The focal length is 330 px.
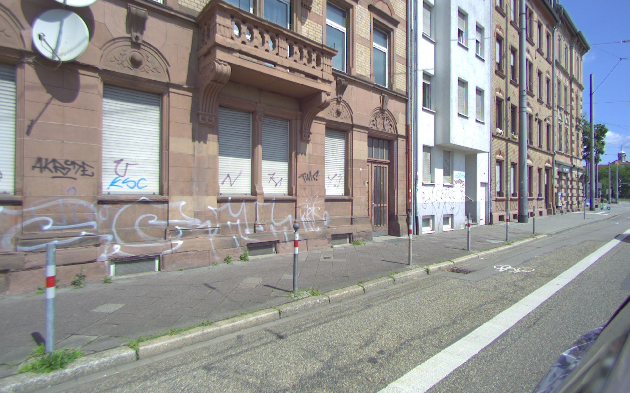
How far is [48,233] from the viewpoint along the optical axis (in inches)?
200

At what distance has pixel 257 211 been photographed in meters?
7.62

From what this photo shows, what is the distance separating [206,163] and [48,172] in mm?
2585

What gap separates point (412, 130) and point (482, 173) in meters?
6.29

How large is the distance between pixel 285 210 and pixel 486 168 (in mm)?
12473

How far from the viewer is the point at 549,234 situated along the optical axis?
42.3ft

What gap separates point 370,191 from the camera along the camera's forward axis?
1086cm

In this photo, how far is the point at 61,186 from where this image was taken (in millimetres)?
5210

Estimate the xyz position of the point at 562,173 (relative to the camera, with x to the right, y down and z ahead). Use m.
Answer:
(20.74, -1.53, 26.85)

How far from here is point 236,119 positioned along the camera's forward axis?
7.53 metres

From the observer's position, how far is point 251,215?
756cm

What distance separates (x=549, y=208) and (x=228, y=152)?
2489 centimetres

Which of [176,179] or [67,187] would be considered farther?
[176,179]

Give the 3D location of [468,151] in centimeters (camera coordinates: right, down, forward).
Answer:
(757, -190, 1560)

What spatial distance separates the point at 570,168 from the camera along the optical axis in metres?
27.2

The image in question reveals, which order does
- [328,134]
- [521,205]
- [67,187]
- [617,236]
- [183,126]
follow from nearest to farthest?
1. [67,187]
2. [183,126]
3. [328,134]
4. [617,236]
5. [521,205]

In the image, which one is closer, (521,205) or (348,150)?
(348,150)

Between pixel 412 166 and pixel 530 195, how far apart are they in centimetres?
1014

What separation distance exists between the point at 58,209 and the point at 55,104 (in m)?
1.59

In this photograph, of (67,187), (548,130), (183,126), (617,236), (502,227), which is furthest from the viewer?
(548,130)

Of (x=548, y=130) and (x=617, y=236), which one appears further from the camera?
(x=548, y=130)

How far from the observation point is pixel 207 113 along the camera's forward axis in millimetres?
6721

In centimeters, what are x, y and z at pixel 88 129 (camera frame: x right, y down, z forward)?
(-372, -102, 546)
